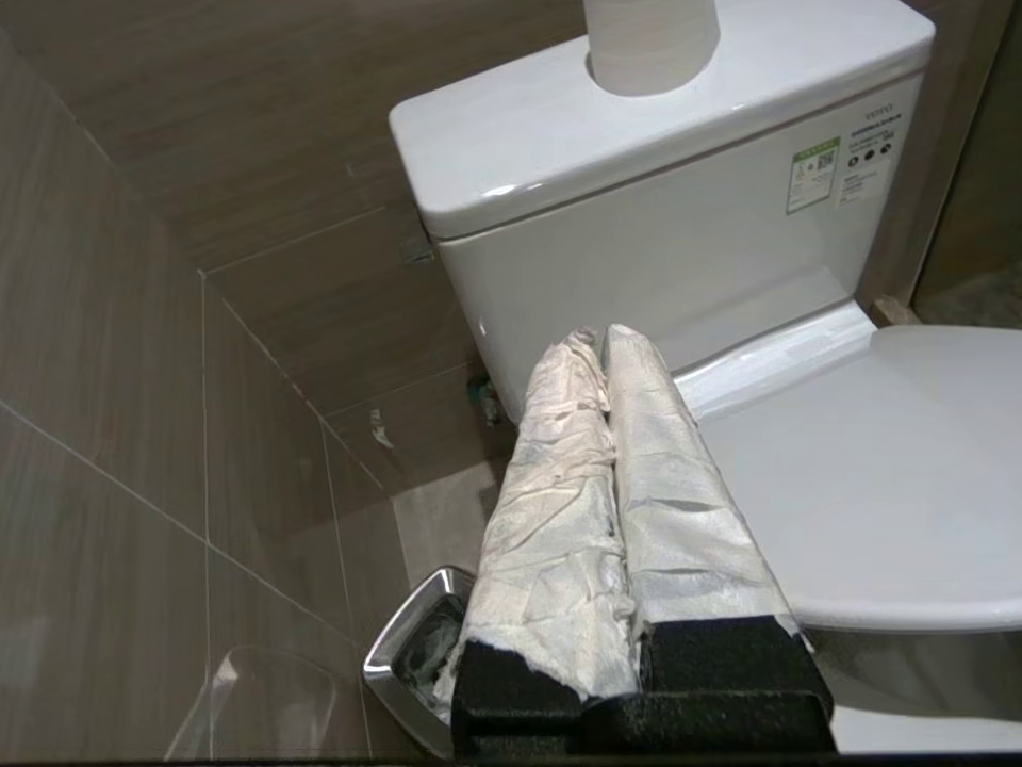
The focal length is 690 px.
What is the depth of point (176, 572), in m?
0.52
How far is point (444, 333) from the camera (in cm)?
96.9
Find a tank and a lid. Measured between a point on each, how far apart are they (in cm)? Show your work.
Tank: pixel (671, 211), depth ≈ 55.9 cm
Lid: pixel (518, 140), depth ≈ 53.0 cm
Difference in the image plane ≈ 13.2 cm
Depth difference = 55.9 − 53.0 = 2.9 cm
Distance = √(difference in the image plane² + depth difference²) = √(13.2² + 2.9²) = 13.5 cm
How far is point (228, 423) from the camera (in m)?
0.70
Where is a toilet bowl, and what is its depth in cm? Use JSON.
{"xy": [638, 184], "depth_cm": 52.6}
